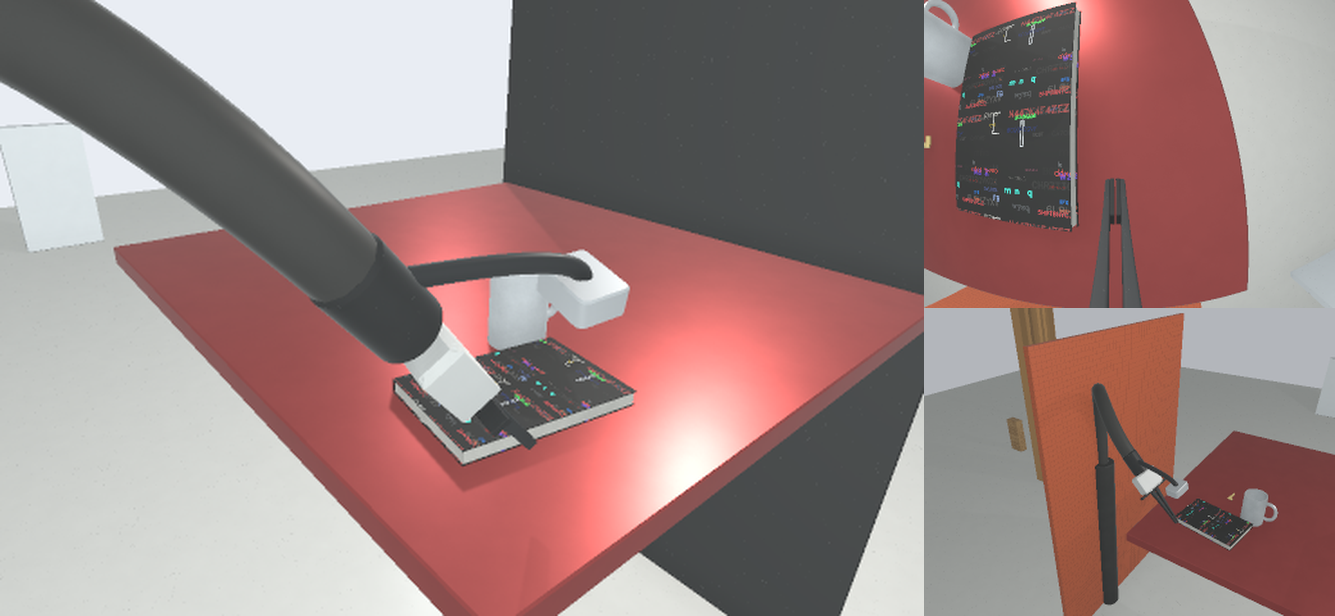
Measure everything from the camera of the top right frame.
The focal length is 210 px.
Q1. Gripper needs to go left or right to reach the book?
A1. Left.

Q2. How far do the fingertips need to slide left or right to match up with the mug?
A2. 0.183 metres left.

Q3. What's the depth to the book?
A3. 0.168 metres.

